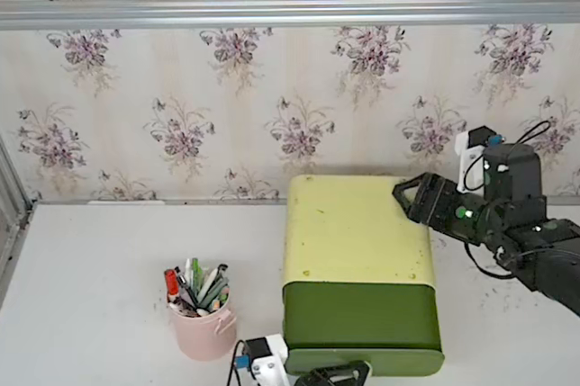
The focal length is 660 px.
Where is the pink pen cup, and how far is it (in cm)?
(209, 336), 96.2 cm
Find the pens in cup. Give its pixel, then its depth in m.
(191, 288), 0.981 m
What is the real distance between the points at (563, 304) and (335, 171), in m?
0.628
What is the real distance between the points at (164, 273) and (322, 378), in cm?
32.2
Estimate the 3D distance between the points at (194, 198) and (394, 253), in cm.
52.1
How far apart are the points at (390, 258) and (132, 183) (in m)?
0.597
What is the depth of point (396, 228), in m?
0.897
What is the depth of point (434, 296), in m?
0.851
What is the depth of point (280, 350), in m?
0.774
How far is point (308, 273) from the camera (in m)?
0.841
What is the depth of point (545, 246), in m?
0.685
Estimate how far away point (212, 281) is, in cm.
97.1
